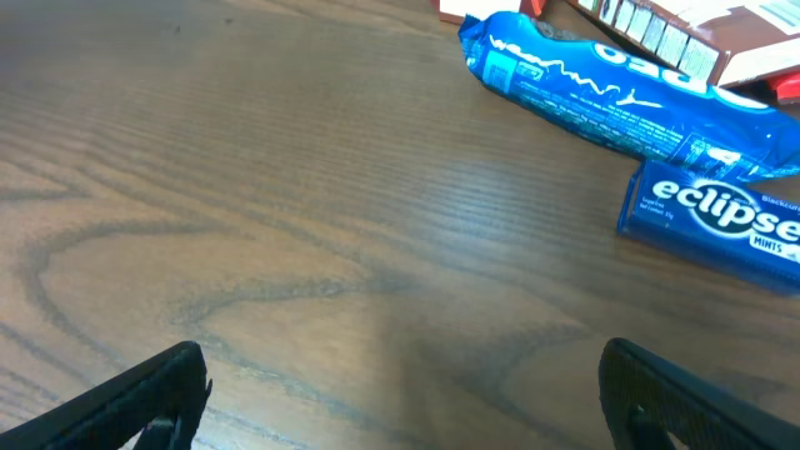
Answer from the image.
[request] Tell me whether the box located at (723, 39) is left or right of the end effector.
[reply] It's right for the box located at (723, 39).
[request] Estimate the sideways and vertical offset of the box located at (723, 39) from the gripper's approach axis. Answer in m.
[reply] In the tool frame, pointing the fingers straight at the box located at (723, 39) calls for a shift of 0.161 metres to the right and 0.071 metres up.
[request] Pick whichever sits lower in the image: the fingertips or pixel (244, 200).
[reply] In the image, the fingertips appear lower than pixel (244, 200).
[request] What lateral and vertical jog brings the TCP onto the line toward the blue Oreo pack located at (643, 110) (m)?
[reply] Shift 0.120 metres to the right and 0.039 metres up.
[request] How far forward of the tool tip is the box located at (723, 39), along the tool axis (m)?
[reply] About 0.149 metres, forward only.
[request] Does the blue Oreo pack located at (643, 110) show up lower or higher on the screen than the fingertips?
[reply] In the image, the blue Oreo pack located at (643, 110) appears higher than the fingertips.
